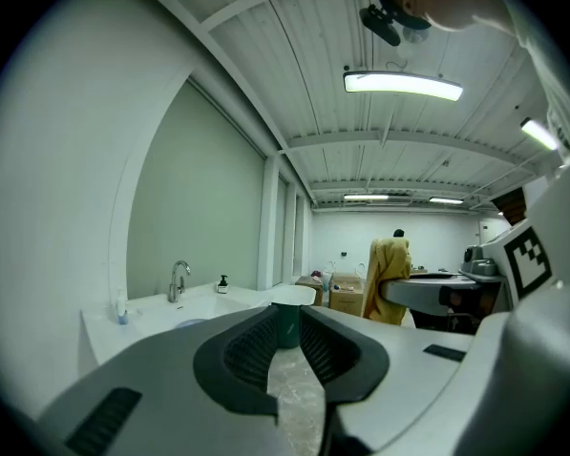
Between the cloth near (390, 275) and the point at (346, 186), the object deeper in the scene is the point at (346, 186).
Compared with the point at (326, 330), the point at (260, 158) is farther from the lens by 204.6 cm.
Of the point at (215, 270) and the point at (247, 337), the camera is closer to the point at (247, 337).
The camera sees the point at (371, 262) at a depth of 15.2 cm.
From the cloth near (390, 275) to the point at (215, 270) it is 145.1 cm.
